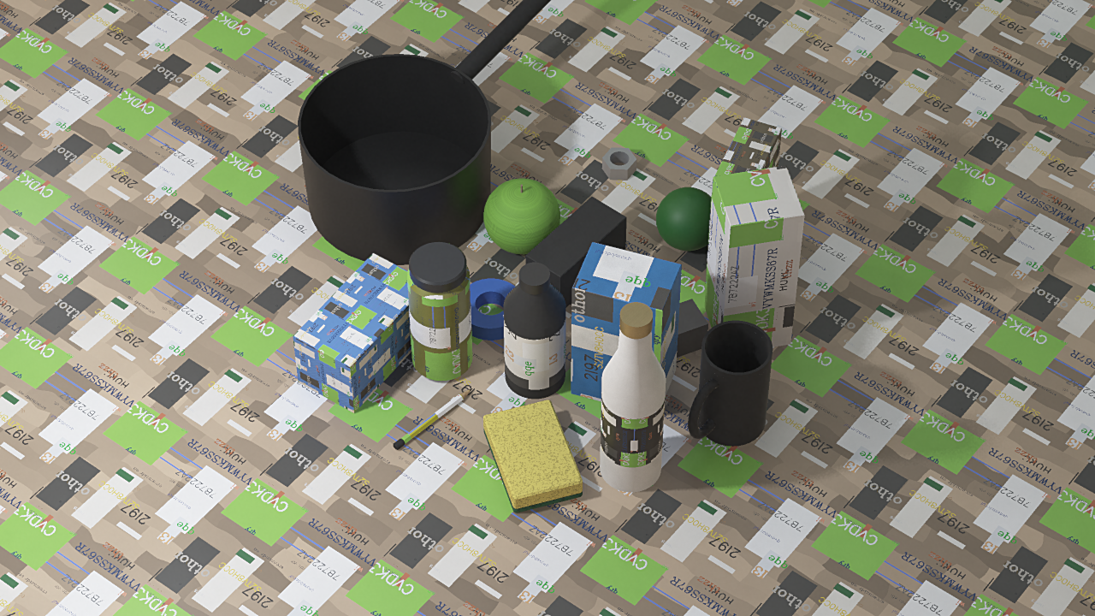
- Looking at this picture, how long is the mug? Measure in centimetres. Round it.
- Approx. 12 cm.
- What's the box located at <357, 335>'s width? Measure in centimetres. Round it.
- Approx. 10 cm.
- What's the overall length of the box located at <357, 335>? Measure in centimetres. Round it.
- Approx. 14 cm.
